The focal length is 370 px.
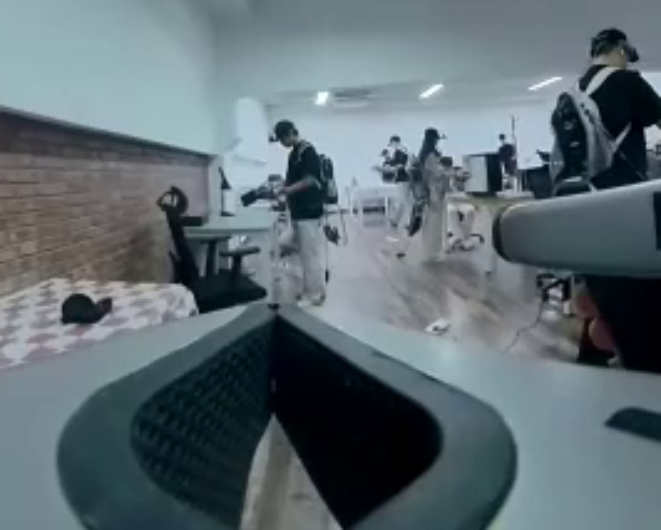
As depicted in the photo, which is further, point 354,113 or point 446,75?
point 354,113

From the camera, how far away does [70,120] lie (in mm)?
1236

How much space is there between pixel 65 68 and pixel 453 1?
4257 mm

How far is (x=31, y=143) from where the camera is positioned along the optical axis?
3.833 ft

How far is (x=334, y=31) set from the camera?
11.954 ft

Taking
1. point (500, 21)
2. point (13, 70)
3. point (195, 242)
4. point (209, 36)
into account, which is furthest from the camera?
point (500, 21)

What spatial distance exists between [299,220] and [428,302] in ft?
4.264

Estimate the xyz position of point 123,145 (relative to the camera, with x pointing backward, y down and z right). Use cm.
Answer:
(-196.4, -65.3, -124.8)

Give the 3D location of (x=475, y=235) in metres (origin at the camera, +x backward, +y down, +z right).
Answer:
(-5.097, -0.326, 1.948)

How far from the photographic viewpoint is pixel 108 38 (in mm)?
1423

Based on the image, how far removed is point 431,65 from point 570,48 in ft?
6.240

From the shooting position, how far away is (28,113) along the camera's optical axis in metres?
0.983

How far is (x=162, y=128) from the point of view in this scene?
2.268 metres

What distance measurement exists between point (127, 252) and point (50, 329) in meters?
1.293

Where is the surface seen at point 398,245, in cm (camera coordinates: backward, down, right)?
(-529.9, -25.1, 93.3)

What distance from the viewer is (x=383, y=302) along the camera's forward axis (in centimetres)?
345.1

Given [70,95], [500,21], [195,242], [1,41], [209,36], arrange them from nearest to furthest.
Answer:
[1,41] → [70,95] → [195,242] → [209,36] → [500,21]

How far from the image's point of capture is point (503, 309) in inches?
116.82

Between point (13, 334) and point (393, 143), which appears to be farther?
point (393, 143)

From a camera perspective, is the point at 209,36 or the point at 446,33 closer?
the point at 209,36

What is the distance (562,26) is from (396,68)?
2295 millimetres

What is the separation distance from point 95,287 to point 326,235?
2.211 metres

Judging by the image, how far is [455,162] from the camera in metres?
4.788
